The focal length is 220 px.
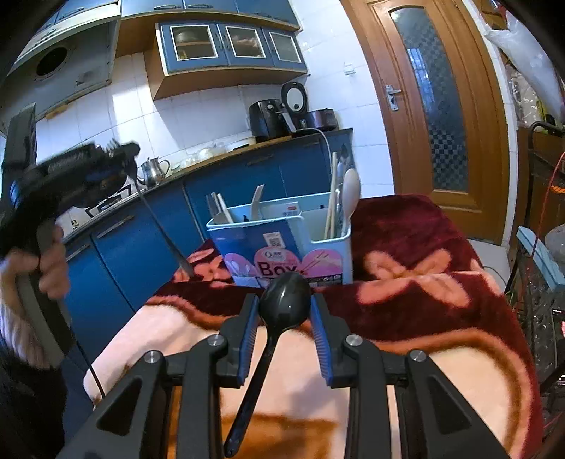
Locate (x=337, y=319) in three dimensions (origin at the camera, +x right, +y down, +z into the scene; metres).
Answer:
(0.026, 0.035, 0.096)

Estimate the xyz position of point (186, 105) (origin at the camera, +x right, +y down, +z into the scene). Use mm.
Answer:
(-610, -889, 1064)

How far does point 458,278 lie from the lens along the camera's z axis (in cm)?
20.3

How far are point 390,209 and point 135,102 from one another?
4.570 feet

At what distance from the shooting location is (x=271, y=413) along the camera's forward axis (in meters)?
0.14

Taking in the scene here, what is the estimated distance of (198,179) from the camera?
29.31 inches

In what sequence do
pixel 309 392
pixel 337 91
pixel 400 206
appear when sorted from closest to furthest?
pixel 309 392 < pixel 400 206 < pixel 337 91

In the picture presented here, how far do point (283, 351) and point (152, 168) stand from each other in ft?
3.71

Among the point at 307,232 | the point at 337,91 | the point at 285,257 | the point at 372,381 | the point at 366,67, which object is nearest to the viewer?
the point at 372,381

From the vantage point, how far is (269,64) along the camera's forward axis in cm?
104.4

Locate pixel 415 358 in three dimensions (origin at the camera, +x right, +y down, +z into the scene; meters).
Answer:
(0.051, 0.043, 0.064)

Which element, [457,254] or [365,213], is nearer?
[457,254]

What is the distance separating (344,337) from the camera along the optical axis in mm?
82

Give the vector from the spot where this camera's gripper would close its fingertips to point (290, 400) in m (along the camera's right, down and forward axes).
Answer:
(0.005, 0.099, 0.024)

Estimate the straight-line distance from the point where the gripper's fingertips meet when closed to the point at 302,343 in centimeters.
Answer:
10.5

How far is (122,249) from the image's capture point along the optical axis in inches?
23.11

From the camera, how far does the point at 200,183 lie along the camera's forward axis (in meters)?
0.76

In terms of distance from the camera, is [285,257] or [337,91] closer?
[285,257]

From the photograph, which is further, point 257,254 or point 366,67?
point 366,67

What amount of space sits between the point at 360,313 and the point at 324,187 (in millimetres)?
1153

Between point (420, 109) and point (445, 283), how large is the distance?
4.325 feet

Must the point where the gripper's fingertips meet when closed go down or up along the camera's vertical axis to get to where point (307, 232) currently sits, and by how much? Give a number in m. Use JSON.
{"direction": "up", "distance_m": 0.051}

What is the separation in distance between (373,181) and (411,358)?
164.2 centimetres

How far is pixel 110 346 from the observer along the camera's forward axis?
255mm

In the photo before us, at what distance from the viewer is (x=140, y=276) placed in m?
0.65

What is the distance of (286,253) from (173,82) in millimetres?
1186

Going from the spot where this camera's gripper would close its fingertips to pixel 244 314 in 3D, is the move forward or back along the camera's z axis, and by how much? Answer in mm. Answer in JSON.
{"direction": "back", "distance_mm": 29}
